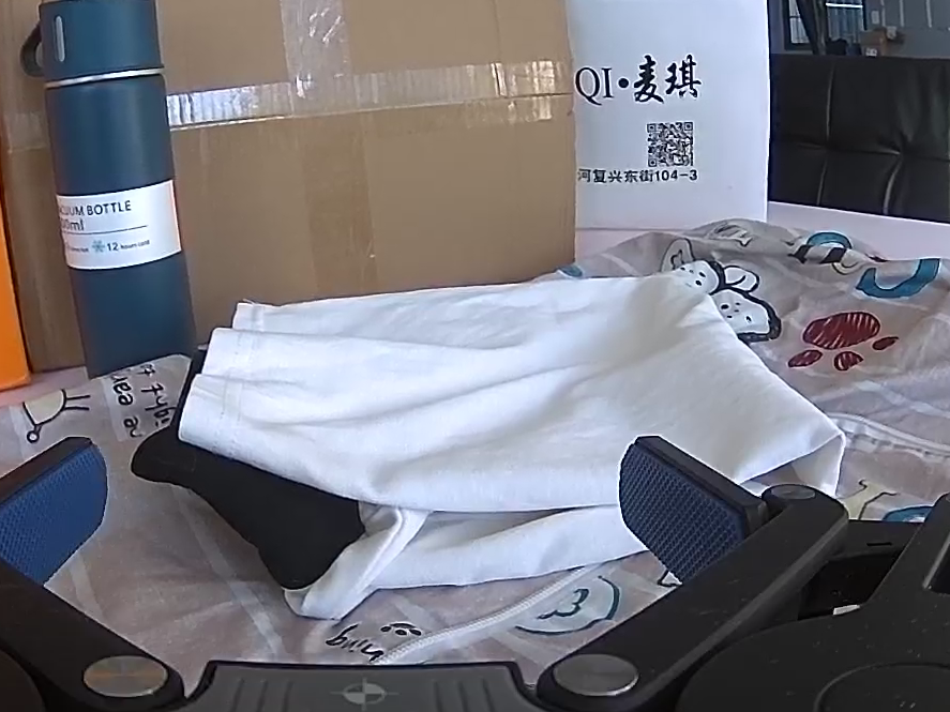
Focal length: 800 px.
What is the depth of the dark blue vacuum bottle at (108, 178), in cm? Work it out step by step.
True size ≈ 6.3 cm
Edges: (54, 185), (174, 171)
Apparent size = √((174 − 54)² + (185 − 171)²) = 121 px
Depth = focal length × true size ÷ apparent size = 800 × 6.3 ÷ 121 = 41.7 cm
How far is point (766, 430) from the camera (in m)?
0.240
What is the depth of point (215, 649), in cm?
20.7
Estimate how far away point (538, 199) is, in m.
0.590
